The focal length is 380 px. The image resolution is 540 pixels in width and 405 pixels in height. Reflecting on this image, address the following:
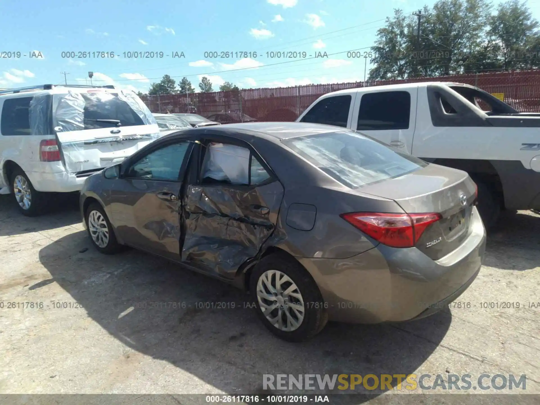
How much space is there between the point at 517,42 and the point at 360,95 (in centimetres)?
3422

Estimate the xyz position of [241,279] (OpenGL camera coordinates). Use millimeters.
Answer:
(-230, -619, -3059)

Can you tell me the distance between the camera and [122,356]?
2.83 metres

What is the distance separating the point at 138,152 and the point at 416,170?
110 inches

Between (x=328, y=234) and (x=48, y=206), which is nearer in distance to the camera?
(x=328, y=234)

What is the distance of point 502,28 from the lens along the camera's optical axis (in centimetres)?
3203

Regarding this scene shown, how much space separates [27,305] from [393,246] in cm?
344

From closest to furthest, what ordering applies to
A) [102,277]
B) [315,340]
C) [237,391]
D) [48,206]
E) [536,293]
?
[237,391] → [315,340] → [536,293] → [102,277] → [48,206]

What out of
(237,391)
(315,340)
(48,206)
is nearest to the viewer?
(237,391)

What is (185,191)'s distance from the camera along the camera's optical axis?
3445mm

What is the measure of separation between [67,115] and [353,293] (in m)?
5.44

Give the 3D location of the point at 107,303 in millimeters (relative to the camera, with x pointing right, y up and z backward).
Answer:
(-1540, -960, -3607)

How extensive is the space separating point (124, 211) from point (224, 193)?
5.19 ft

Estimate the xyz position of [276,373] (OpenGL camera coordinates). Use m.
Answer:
(0.04, -1.17, -2.59)

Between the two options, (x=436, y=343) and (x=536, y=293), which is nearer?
(x=436, y=343)

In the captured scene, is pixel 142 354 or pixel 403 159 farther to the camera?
pixel 403 159

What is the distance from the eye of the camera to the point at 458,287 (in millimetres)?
2643

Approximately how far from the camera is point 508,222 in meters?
5.30

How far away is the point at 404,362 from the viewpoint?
2646mm

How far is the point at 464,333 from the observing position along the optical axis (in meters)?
2.93

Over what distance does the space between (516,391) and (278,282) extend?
64.5 inches

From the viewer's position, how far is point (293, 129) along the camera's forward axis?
3.40 metres

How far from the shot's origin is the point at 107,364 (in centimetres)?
275
